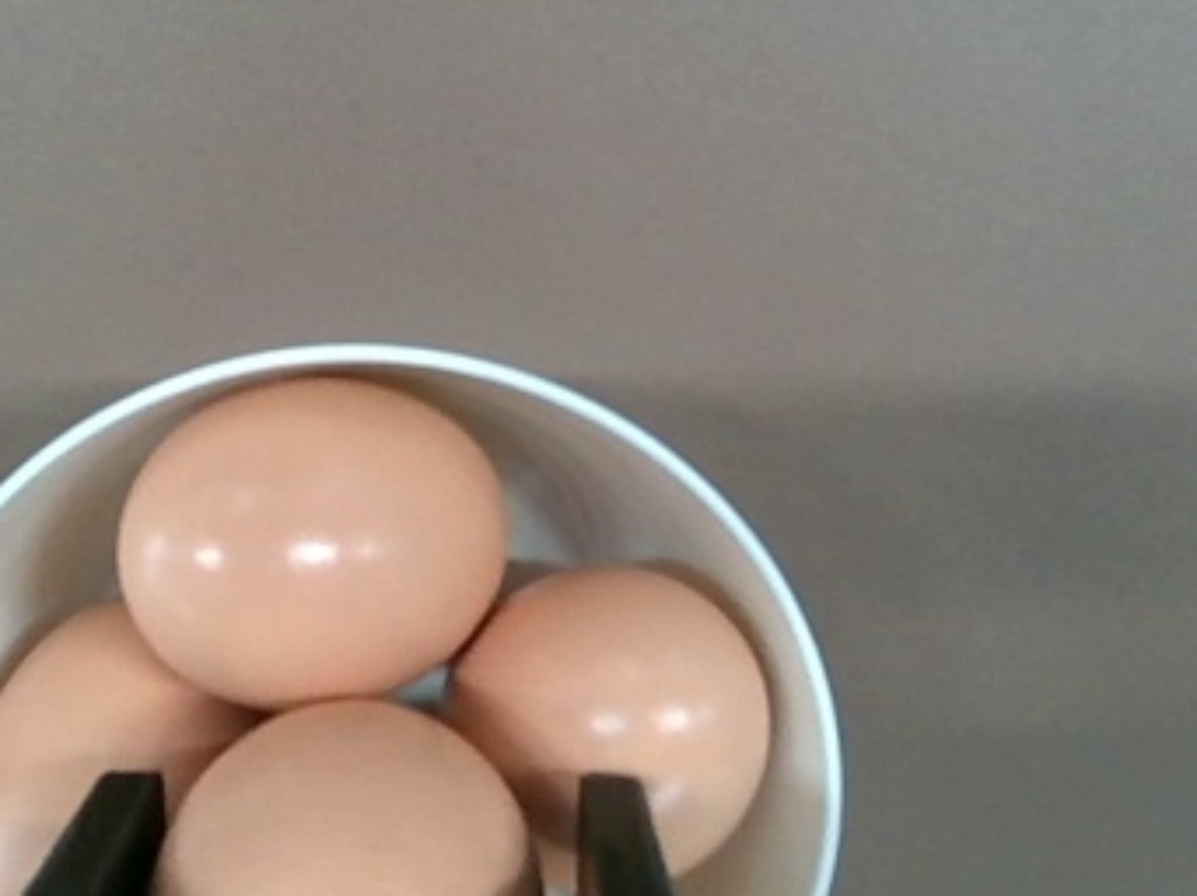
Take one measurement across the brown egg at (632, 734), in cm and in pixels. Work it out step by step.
Real span ≈ 3.8 cm
Edges: (536, 584), (708, 852)
Apparent span = √((708 − 536)² + (852 − 584)²) = 318 px
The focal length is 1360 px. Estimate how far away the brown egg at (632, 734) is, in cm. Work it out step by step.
Distance = focal length × real span ÷ apparent span = 1360 × 3.8 ÷ 318 = 16.3 cm
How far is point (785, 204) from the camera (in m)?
0.197
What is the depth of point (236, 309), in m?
0.195
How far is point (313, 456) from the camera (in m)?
0.152
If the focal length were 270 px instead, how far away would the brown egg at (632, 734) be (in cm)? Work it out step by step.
Distance = focal length × real span ÷ apparent span = 270 × 3.8 ÷ 318 = 3.2 cm
